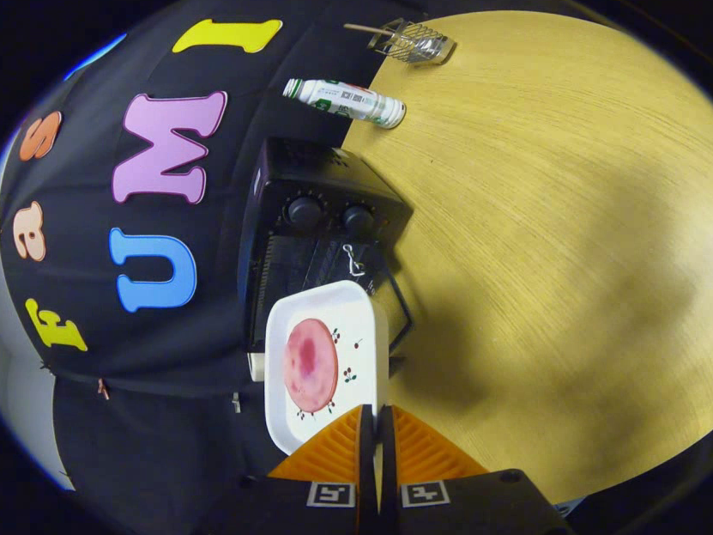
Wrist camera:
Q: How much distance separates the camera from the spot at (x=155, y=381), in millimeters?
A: 825 millimeters
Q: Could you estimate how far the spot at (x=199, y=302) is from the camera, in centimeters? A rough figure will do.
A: 83 centimeters
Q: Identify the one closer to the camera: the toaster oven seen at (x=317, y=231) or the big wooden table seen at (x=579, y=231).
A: the big wooden table
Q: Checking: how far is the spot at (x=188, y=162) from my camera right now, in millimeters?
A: 601 millimeters
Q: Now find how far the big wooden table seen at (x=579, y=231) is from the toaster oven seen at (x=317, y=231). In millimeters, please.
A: 264 millimeters
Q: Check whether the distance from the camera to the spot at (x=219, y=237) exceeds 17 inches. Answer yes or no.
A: yes
